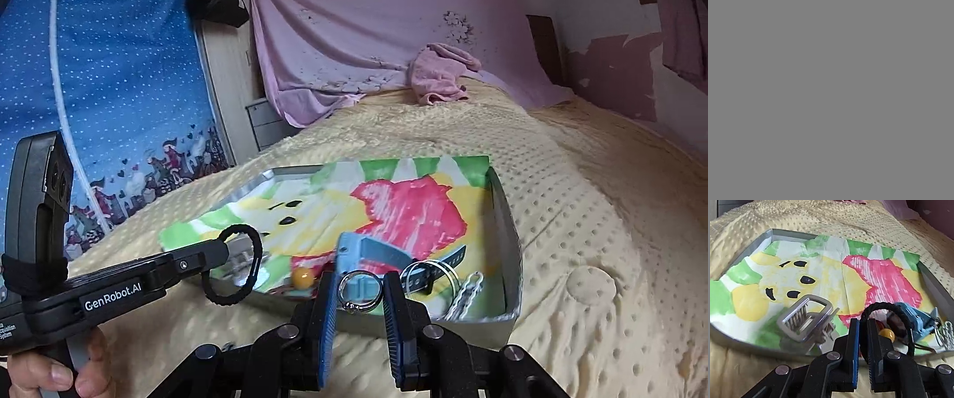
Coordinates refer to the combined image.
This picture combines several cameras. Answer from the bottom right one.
Question: Estimate the camera's range to the metal buckle at column 806, row 317. Use cm. A rough figure will do.
Answer: 17 cm.

Question: If I'm looking through this camera, how far away is the metal tray at column 942, row 290 (cm)? A rough figure will do.
Answer: 27 cm.

Question: Find the depth of the surface at column 771, row 248. Use cm. A rough figure will do.
Answer: 29 cm.

Question: How far is the surface at column 858, row 310 from where the picture was taken (cm)? A rough figure will do.
Answer: 22 cm.

Question: Give me the range from the camera to the surface at column 817, row 294. Use cm. A rough figure will do.
Answer: 23 cm.

